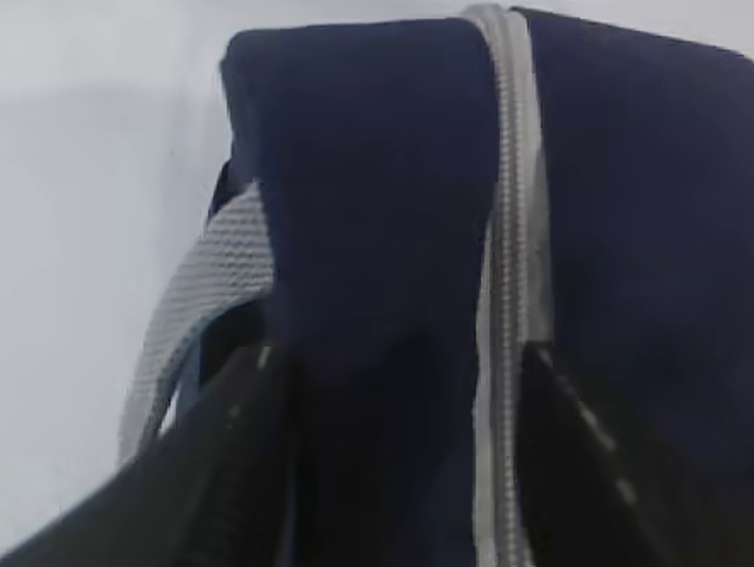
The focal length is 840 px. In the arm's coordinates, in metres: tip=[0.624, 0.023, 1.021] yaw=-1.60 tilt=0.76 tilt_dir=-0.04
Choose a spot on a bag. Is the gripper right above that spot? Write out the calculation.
Bag: at (538, 444)
Where the gripper would land: (388, 496)
Gap right in the image ≈ 0.016 m
Gap up in the image ≈ -0.004 m
Image right, in the arm's axes = (cos(yaw), sin(yaw)) = (cos(-1.60), sin(-1.60)) = (-0.029, -1.000)
Image up, in the arm's axes = (-sin(yaw), cos(yaw)) = (1.000, -0.029)
Move = gap right * image right + gap up * image up = 0.016 * (-0.029, -1.000) + (-0.004) * (1.000, -0.029) = (-0.004, -0.016) m
Target = tip + move = (0.624, 0.023) + (-0.004, -0.016) = (0.620, 0.007) m
Length of the move = sqrt((-0.004)^2 + (-0.016)^2) = 0.016 m
Lined up (within 0.02 m)? 0.016 < 0.02, so yes
